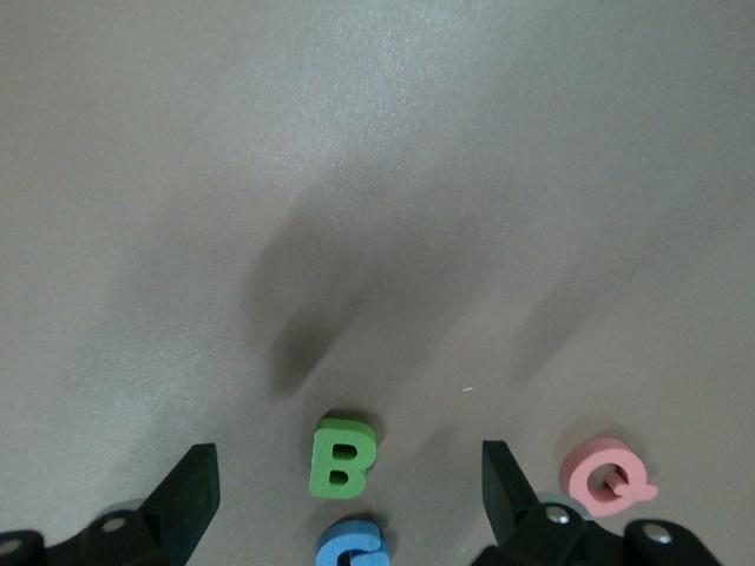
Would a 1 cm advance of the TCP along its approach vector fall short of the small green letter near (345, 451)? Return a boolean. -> True
